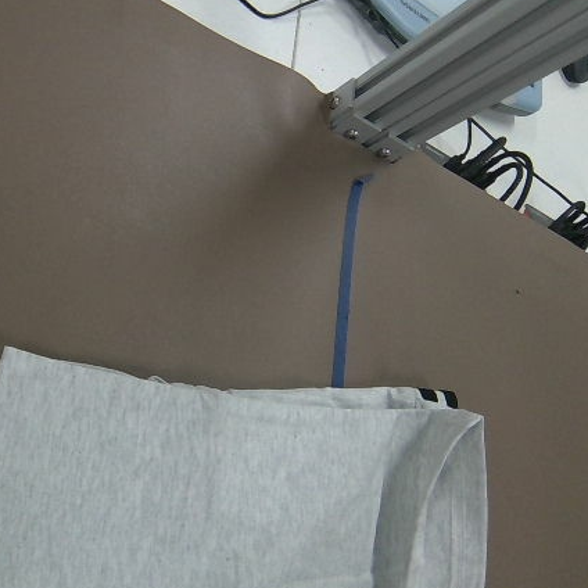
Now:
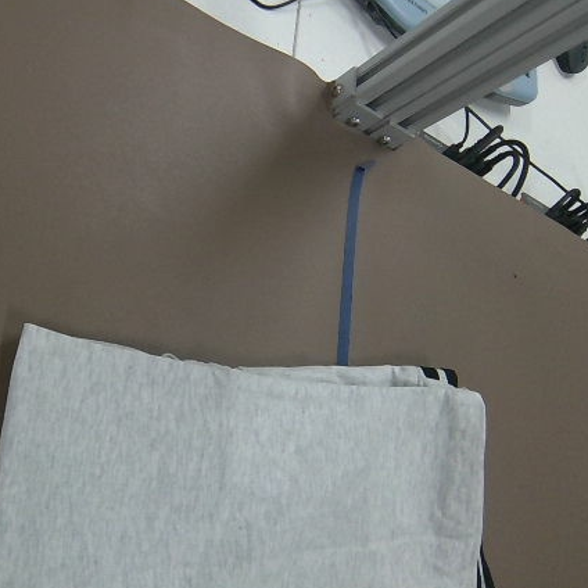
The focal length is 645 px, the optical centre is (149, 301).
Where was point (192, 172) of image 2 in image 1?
[183, 187]
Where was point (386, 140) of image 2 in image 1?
[385, 153]
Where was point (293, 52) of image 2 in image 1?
[291, 62]
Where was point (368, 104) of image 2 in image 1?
[366, 117]
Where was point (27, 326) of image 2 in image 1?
[7, 349]
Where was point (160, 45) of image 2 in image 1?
[151, 55]
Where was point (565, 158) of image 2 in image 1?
[569, 170]
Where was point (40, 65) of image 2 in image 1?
[26, 76]
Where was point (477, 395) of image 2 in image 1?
[477, 417]
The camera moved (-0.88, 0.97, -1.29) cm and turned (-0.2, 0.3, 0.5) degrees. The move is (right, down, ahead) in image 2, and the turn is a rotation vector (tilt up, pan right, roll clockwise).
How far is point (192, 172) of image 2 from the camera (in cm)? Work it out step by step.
Same point in image 1: (183, 187)
Lens distortion: small
Without the rotation = (183, 187) rotated by (0.2, -0.3, -0.5) degrees = (179, 184)
Disparity in x = 179 - 192 = -13 px
Pixels from centre = 179 - 149 = 30 px
Depth = (focal length * move right - pixels from centre * move ahead) / disparity = (645 * (-0.88) - 30 * (-1.29)) / (-13) = (-567.6 - (-38.7)) / (-13) = -528.9 / (-13) = 40.7 cm
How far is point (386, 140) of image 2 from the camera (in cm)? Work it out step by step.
Same point in image 1: (385, 153)
Lens distortion: small
Without the rotation = (385, 153) rotated by (0.2, -0.3, -0.5) degrees = (380, 149)
Disparity in y = 149 - 140 = 9 px, too small to triangulate
Depth ~ 48.6 cm
